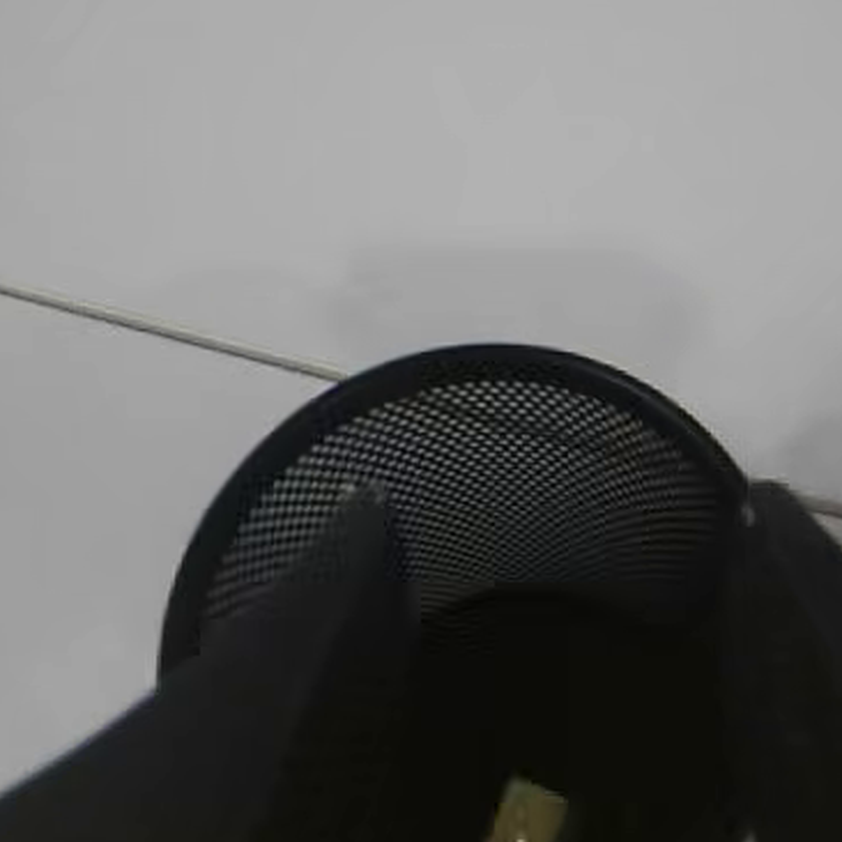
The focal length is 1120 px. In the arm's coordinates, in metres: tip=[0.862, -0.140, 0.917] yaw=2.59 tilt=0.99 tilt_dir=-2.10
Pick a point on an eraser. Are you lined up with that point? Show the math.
Eraser: pixel (534, 831)
Where the gripper would land if lowered straight down: (581, 743)
Gap right in the image ≈ -0.009 m
Gap up in the image ≈ -0.017 m
Image right, in the arm's axes = (cos(yaw), sin(yaw)) = (cos(2.59), sin(2.59)) = (-0.852, 0.524)
Image up, in the arm's axes = (-sin(yaw), cos(yaw)) = (-0.524, -0.852)
Move = gap right * image right + gap up * image up = -0.009 * (-0.852, 0.524) + (-0.017) * (-0.524, -0.852) = (0.017, 0.010) m
New position = tip + move = (0.862, -0.140) + (0.017, 0.010) = (0.879, -0.130) m
Length of the move = sqrt(0.017^2 + 0.010^2) = 0.01972 m
Lined up (within 0.02 m)? 0.01972 < 0.02, so yes
